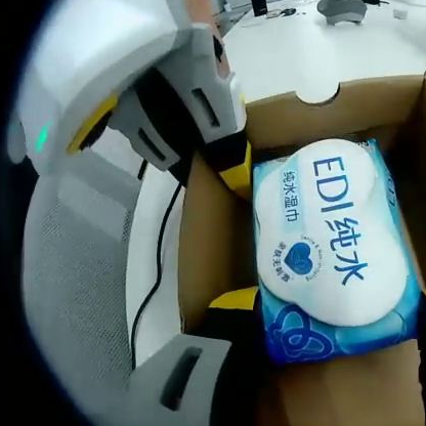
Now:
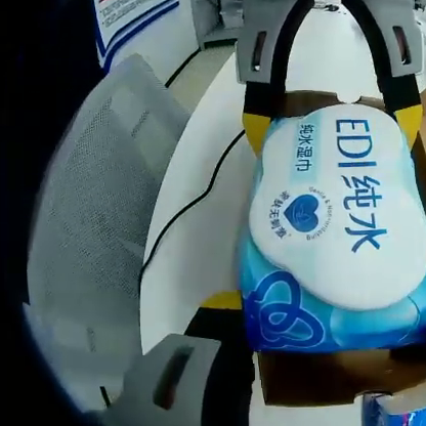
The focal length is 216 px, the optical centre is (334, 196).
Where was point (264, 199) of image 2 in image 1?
moved
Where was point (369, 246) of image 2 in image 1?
moved
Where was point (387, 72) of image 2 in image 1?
moved
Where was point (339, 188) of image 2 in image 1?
moved
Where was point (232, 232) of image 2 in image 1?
hidden
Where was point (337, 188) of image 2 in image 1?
moved
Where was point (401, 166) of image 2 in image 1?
moved
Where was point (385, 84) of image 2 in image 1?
moved
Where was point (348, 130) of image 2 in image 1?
moved
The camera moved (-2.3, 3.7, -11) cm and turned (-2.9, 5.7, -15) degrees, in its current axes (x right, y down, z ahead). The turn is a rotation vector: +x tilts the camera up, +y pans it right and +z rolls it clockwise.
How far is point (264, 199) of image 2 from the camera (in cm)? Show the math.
In image 1: it moved, so can't triangulate
Depth ≈ 9.1 cm
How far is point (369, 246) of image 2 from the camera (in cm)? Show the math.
In image 1: it moved, so can't triangulate
Depth ≈ 7.9 cm
